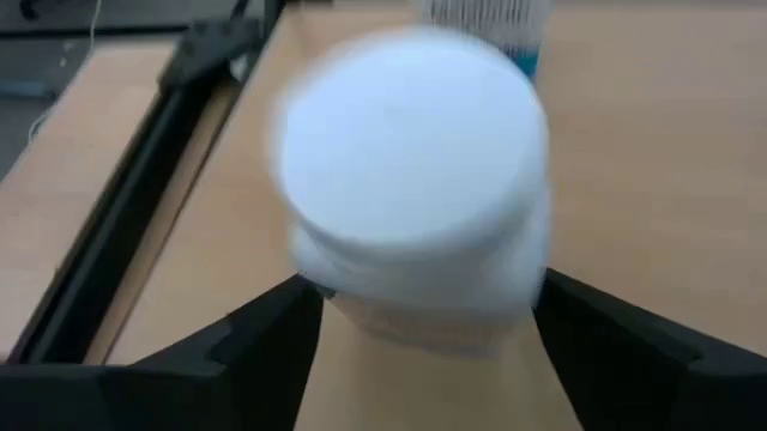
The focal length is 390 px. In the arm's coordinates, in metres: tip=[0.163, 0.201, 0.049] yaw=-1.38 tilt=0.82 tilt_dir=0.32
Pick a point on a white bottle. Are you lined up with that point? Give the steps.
White bottle: at (414, 180)
Spot straight below the gripper: (422, 287)
Offset right in the image: about 0.002 m
Offset up in the image: about 0.000 m
Image right, in the arm's axes = (cos(yaw), sin(yaw)) = (cos(-1.38), sin(-1.38)) = (0.190, -0.982)
Image up, in the arm's axes = (-sin(yaw), cos(yaw)) = (0.982, 0.190)
Move = offset right * image right + offset up * image up = 0.002 * (0.190, -0.982) + 0.000 * (0.982, 0.190) = (0.000, -0.002) m
Target = tip + move = (0.163, 0.201) + (0.000, -0.002) = (0.163, 0.199) m
Distance to move = sqrt(0.000^2 + (-0.002)^2) = 0.002 m
Lined up (within 0.02 m)? 0.002 < 0.02, so yes
